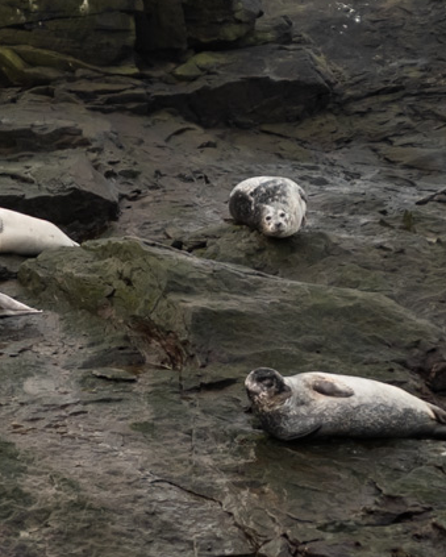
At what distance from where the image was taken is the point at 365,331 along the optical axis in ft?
23.4

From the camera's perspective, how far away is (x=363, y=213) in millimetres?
10479

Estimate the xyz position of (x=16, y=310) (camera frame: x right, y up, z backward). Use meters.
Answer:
(-1.49, -0.23, -7.41)

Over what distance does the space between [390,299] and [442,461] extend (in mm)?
2388

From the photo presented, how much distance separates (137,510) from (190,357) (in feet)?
6.24

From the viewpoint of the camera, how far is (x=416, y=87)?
14638 mm

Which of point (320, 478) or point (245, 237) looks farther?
point (245, 237)

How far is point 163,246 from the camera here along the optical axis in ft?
28.7

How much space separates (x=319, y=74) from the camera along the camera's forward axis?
47.7 feet

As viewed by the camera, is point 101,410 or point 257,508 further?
point 101,410

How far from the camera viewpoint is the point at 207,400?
6324 millimetres

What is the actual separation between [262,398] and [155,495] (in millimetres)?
883

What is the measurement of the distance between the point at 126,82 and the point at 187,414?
8411mm

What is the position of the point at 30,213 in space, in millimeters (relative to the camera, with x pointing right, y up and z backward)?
(-1890, 633, -10117)

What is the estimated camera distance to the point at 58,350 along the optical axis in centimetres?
700

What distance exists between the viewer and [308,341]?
274 inches

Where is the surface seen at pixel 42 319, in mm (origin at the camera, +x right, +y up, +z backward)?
(-1333, -307, -7568)

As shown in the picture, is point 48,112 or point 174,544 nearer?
point 174,544

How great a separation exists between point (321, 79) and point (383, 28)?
2194 mm

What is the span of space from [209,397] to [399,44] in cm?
1059

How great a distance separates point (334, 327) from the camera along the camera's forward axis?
7.13 m

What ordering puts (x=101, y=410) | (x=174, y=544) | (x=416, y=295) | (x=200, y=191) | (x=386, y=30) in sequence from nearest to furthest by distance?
(x=174, y=544), (x=101, y=410), (x=416, y=295), (x=200, y=191), (x=386, y=30)

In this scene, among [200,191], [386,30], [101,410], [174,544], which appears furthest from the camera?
[386,30]
